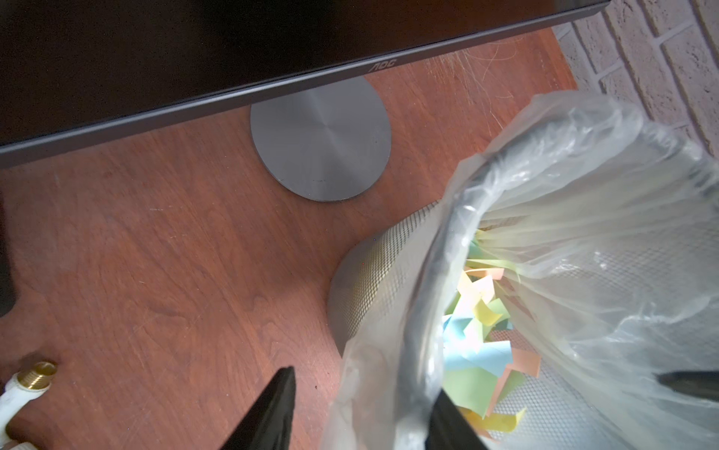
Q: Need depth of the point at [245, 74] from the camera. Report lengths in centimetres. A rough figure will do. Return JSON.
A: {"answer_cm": 15}
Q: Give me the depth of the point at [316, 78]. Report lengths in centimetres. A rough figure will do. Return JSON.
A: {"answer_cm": 16}
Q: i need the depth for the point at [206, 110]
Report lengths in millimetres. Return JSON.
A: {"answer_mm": 148}
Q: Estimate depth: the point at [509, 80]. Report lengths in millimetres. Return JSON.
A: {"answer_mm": 467}
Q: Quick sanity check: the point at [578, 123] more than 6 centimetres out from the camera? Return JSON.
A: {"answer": true}
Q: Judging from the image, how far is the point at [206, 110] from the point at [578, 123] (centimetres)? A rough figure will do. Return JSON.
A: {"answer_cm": 19}
